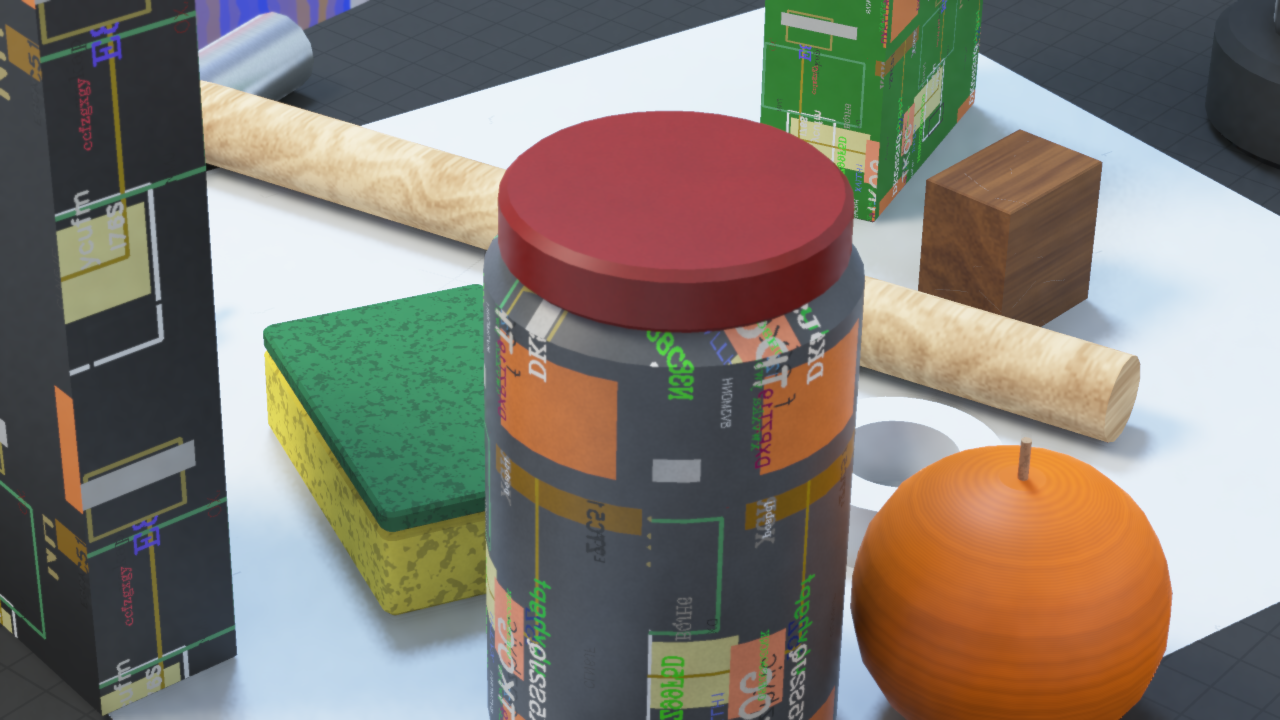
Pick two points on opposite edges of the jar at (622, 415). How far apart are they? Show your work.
Real size: about 8.1 cm
Edge pixels: (484, 415), (856, 415)
Apparent size = 856 - 484 = 372 px
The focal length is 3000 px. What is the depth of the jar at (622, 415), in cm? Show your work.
Distance from the camera = focal length * real size / apparent size = 3000 * 8.1 / 372 = 65.3 cm
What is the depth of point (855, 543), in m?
0.764
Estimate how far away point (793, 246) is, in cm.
61.6
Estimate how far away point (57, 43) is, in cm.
62.2
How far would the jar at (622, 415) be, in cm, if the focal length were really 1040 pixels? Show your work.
Distance from the camera = focal length * real size / apparent size = 1040 * 8.1 / 372 = 22.6 cm
